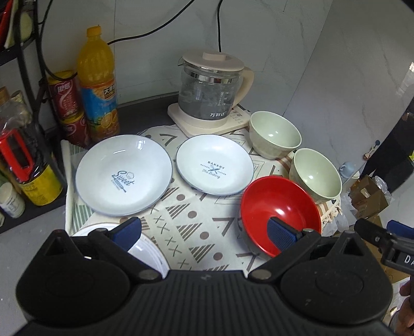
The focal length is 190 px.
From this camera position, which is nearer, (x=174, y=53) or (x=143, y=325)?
(x=143, y=325)

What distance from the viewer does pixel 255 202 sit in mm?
355

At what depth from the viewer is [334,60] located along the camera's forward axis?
676 millimetres

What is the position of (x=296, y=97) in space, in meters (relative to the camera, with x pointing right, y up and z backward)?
(0.530, 0.437, -0.975)

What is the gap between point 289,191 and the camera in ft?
1.164

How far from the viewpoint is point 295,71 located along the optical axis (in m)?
0.809

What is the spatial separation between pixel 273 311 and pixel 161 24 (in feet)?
1.680

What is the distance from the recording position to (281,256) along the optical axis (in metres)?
0.072

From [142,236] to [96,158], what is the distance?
0.202 m

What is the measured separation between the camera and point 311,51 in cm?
73.9

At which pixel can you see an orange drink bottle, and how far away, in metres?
(97, 85), 0.305 metres

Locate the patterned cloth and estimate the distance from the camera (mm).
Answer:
(191, 227), 337 mm

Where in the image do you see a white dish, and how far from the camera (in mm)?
(153, 258), 274 mm

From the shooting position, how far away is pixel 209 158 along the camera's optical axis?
1.459 ft

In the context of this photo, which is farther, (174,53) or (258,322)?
(174,53)

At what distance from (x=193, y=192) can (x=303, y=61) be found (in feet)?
2.952

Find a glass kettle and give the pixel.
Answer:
(209, 87)

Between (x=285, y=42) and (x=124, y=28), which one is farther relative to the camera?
(x=285, y=42)

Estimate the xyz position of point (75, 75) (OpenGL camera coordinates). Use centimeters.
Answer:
(-26.4, 19.9, -29.1)

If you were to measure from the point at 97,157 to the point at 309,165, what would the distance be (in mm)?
512

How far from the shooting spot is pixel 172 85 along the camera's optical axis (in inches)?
20.45
